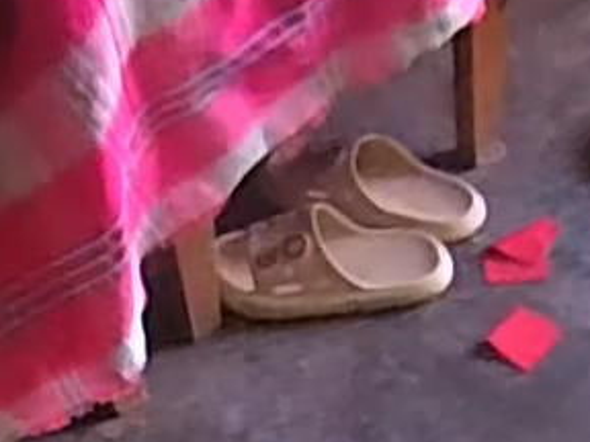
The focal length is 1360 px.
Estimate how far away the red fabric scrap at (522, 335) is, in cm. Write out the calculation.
Opposite edges: (543, 314), (503, 363)
Real size ≈ 5.4 cm
Apparent size = √((543 - 503)² + (363 - 314)²) = 63 px
Distance = focal length · real size / apparent size = 1360 · 5.4 / 63 = 116.6 cm
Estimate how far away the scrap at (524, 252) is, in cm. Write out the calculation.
Opposite edges: (483, 252), (551, 252)
Real size ≈ 6.1 cm
Apparent size = 551 - 483 = 68 px
Distance = focal length · real size / apparent size = 1360 · 6.1 / 68 = 122.0 cm
